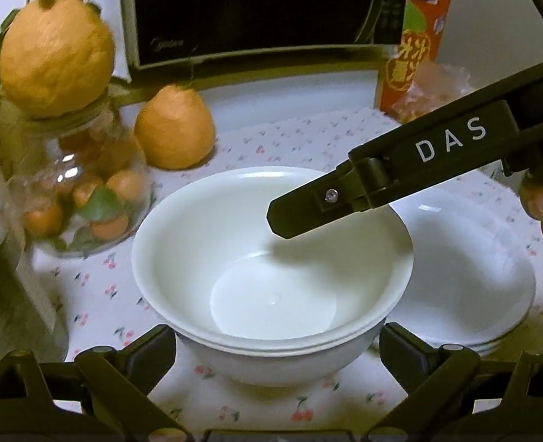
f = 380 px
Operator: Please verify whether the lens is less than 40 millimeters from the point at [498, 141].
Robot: No.
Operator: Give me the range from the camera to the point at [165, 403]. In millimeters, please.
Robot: Approx. 207 millimeters.
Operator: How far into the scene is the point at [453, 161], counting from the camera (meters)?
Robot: Approx. 0.094 meters.
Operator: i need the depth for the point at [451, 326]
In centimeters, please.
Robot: Approx. 23.7 centimeters.
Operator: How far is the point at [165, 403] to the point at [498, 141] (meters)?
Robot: Approx. 0.222 meters.
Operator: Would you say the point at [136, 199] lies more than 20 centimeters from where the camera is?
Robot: Yes.
